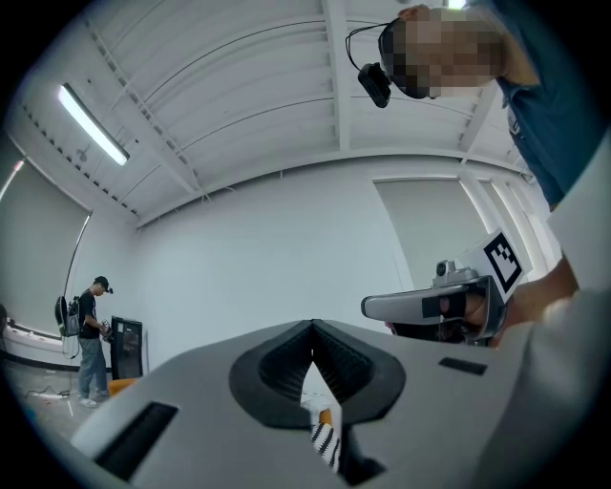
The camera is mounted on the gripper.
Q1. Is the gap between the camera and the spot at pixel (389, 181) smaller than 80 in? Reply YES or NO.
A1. YES

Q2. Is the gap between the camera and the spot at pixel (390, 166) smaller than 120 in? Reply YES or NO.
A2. YES

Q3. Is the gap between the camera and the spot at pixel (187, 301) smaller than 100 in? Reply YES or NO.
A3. YES

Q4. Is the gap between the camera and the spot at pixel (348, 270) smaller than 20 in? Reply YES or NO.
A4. NO

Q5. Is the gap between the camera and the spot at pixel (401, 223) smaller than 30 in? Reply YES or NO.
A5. NO

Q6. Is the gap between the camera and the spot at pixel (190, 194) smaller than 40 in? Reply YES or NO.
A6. NO

